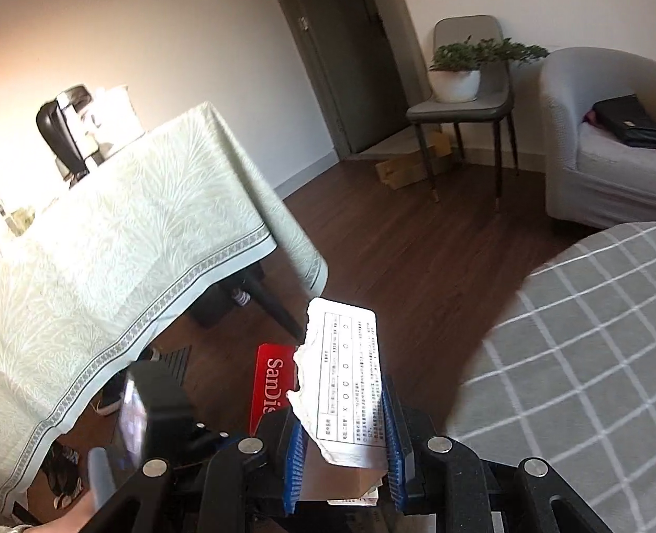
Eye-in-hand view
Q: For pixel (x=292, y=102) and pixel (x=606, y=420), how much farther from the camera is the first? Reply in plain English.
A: Pixel (x=292, y=102) sits deeper in the scene than pixel (x=606, y=420), by 1857 mm.
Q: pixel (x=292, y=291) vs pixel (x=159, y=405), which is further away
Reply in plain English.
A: Between pixel (x=292, y=291) and pixel (x=159, y=405), the object deeper in the scene is pixel (x=292, y=291).
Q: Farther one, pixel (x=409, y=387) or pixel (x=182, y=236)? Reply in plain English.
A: Between pixel (x=409, y=387) and pixel (x=182, y=236), the more distant from the lens is pixel (x=409, y=387).
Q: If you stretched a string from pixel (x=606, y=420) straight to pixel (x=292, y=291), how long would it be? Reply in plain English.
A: The estimated distance from pixel (x=292, y=291) to pixel (x=606, y=420) is 1140 mm.
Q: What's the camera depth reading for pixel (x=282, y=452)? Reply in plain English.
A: The camera is separated from pixel (x=282, y=452) by 72 mm.
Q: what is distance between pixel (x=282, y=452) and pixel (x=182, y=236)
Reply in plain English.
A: Taking depth into account, pixel (x=282, y=452) and pixel (x=182, y=236) are 481 mm apart.
